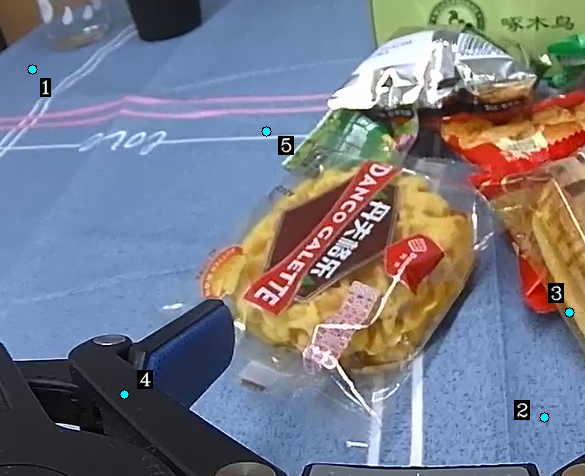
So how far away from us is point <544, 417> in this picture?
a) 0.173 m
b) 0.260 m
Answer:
a) 0.173 m
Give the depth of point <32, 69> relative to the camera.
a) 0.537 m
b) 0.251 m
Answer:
a) 0.537 m
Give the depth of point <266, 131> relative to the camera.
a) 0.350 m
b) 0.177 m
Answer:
a) 0.350 m
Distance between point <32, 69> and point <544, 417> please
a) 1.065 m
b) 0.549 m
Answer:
b) 0.549 m
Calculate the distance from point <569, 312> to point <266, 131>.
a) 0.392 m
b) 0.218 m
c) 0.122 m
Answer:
b) 0.218 m
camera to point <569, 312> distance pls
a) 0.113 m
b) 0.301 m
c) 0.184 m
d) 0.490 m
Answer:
c) 0.184 m
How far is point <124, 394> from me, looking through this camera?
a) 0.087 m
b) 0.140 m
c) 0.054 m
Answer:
a) 0.087 m
